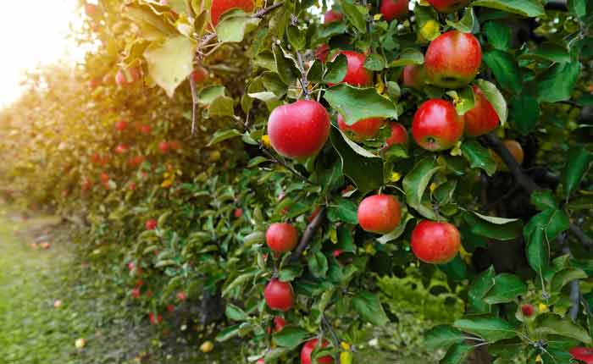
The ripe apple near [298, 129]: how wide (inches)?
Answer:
2.9
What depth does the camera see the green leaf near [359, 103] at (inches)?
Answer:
24.3
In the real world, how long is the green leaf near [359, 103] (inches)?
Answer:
3.3
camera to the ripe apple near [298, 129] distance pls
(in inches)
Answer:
24.5
